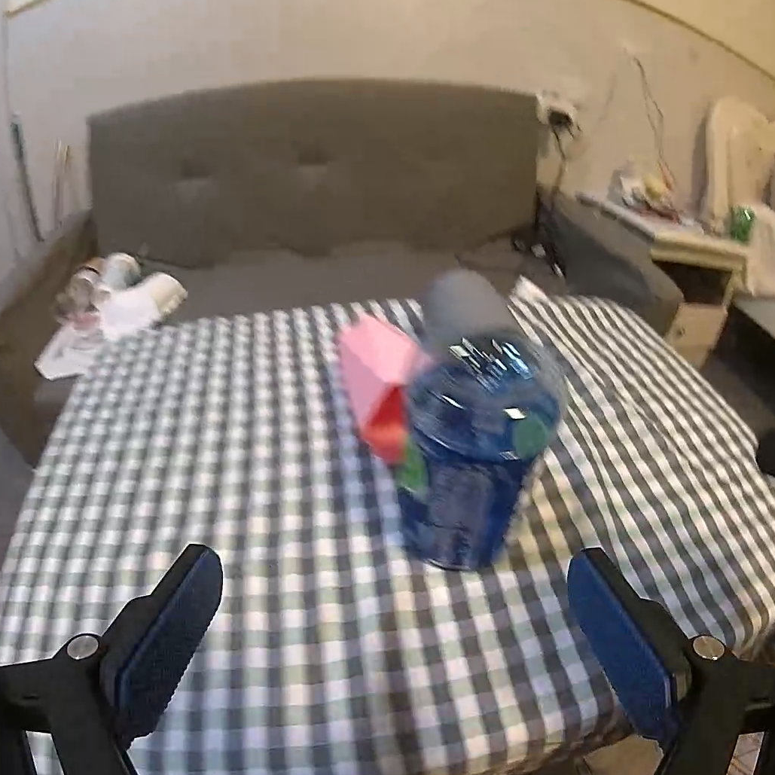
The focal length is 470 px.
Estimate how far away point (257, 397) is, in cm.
33.8
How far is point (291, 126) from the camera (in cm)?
90.7
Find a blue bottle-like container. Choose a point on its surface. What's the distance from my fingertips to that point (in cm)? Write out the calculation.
Where the fingertips would meet: at (393, 545), depth ≈ 13.1 cm
Blue bottle-like container: at (484, 413), depth ≈ 17.2 cm
Ahead = object depth - fingertip depth = 17.2 - 13.1 = 4.1 cm
Right of the fingertips ≈ 3.4 cm
Down from the fingertips ≈ -3.9 cm
Total distance = sqrt(ahead^2 + right^2 + down^2) = sqrt(4.1^2 + 3.4^2 + (-3.9)^2) = 6.6 cm
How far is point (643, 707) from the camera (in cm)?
6.7
